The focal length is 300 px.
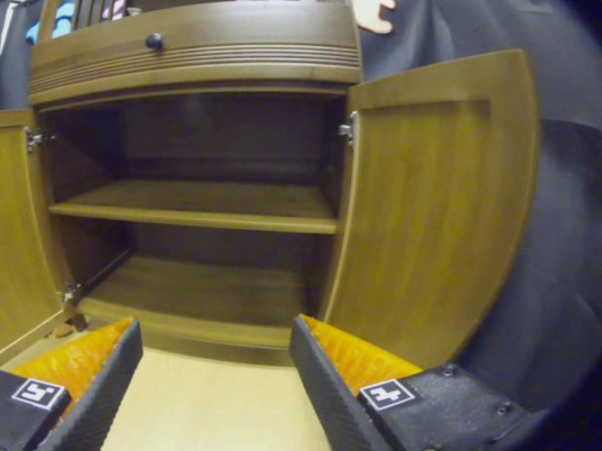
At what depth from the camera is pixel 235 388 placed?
0.499 meters

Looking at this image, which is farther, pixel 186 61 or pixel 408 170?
pixel 186 61

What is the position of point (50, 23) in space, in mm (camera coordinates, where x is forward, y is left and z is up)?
(251, 425, 446)

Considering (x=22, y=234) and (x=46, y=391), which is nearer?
(x=46, y=391)

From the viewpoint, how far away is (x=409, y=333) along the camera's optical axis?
0.744 ft

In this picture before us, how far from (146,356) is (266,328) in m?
0.285

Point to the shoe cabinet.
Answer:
(195, 178)

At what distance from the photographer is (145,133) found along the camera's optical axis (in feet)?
2.155

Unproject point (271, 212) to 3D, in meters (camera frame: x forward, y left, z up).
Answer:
(0.468, 0.048, 0.024)

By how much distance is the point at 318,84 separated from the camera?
344 millimetres

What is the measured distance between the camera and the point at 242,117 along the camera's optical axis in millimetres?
674

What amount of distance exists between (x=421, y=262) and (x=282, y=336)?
1.378ft

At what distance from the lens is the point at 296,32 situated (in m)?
0.313

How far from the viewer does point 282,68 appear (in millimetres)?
327

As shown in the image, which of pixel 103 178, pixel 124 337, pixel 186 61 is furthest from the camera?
pixel 103 178

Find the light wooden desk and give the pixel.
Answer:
(204, 440)

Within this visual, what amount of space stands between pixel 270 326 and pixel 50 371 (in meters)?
0.552

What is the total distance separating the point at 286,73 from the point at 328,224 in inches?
9.81

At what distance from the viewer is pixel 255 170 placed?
0.725 m
